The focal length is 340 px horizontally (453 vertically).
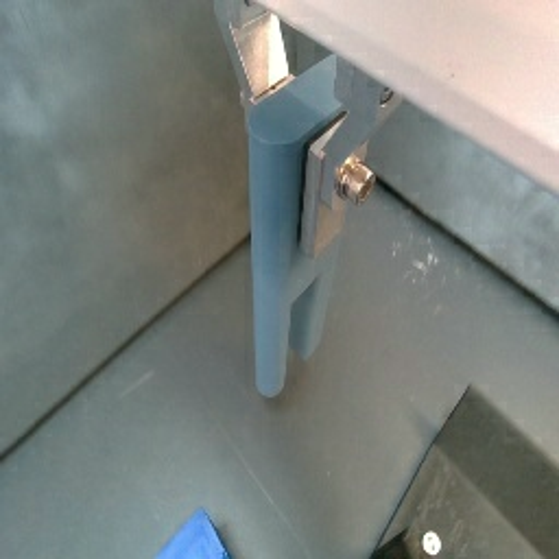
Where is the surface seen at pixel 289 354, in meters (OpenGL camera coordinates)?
(0.013, -0.045, -0.282)

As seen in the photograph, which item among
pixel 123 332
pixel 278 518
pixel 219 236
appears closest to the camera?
pixel 278 518

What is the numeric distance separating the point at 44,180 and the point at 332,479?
10.32 inches

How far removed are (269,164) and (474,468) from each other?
21.3 centimetres

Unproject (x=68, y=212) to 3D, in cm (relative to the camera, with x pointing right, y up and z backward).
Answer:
(-15.4, 3.9, -25.5)

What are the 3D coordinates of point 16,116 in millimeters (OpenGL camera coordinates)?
(-180, 87, -237)

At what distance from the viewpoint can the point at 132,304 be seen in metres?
0.281

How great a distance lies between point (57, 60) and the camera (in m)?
0.249

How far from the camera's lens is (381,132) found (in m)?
0.368

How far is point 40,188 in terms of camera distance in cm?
24.6

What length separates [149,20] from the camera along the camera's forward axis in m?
0.280

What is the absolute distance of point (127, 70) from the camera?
273 mm

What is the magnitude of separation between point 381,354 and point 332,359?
4.0 cm

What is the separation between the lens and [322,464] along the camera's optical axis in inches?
9.53

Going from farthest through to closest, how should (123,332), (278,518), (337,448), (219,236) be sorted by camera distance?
(219,236) → (123,332) → (337,448) → (278,518)

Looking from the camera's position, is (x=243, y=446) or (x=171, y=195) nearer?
(x=243, y=446)

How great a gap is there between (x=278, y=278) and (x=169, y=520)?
0.156 meters

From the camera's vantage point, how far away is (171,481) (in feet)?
0.779

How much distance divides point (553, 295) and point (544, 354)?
0.040 metres

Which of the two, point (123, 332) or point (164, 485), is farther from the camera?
point (123, 332)

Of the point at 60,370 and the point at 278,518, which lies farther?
the point at 60,370

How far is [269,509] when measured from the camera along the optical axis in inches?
9.00

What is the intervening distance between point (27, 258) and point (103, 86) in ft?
0.372
